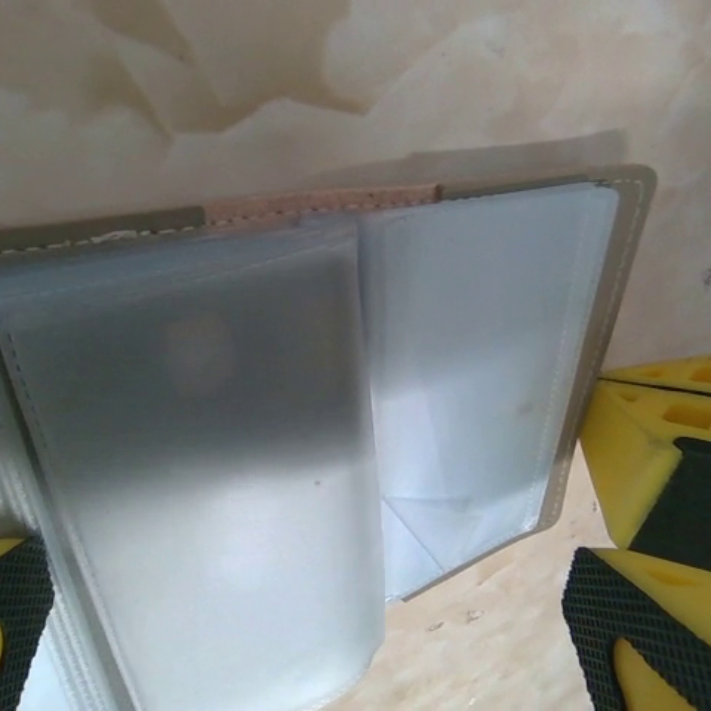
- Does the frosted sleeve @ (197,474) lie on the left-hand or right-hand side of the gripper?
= left
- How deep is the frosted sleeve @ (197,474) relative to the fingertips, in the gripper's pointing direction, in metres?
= 0.010
